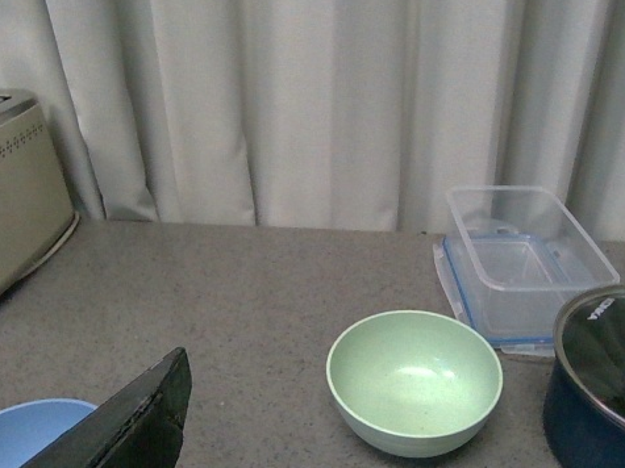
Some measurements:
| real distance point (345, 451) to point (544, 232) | 38.5 cm |
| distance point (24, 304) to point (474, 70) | 56.8 cm |
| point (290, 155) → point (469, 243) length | 26.2 cm |
